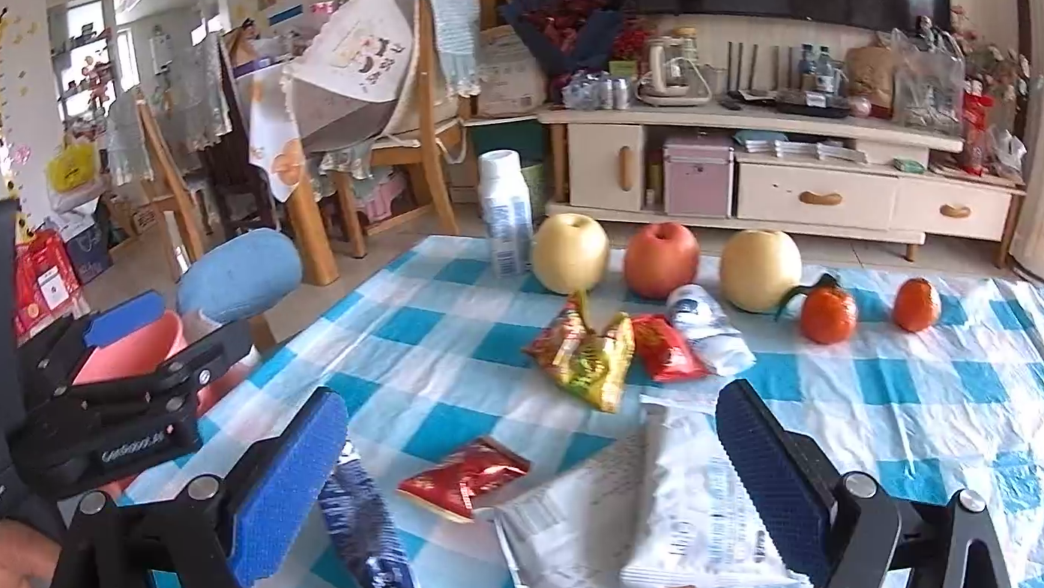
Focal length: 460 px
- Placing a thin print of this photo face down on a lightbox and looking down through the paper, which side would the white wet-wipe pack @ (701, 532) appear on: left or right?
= left
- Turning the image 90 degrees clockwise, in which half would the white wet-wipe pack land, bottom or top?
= bottom
